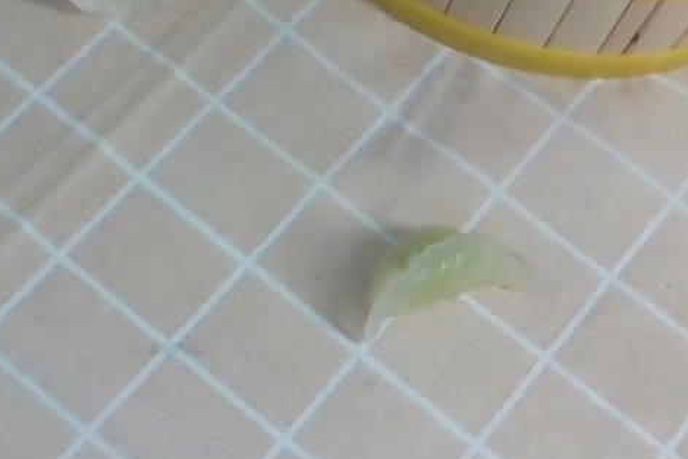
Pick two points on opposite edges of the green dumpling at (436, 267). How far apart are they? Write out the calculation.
True size ~ 4.6 cm
Endpoints: (368, 290), (503, 245)
Size in pixels = sqrt((503 - 368)**2 + (290 - 245)**2) = 142 px
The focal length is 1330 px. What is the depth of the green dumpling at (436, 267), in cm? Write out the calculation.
Distance = focal length * true size / size in pixels = 1330 * 4.6 / 142 = 43.1 cm
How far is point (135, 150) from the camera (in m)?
0.465
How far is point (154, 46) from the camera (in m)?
0.482
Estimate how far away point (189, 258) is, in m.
0.451
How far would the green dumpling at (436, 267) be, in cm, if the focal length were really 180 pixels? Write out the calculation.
Distance = focal length * true size / size in pixels = 180 * 4.6 / 142 = 5.8 cm
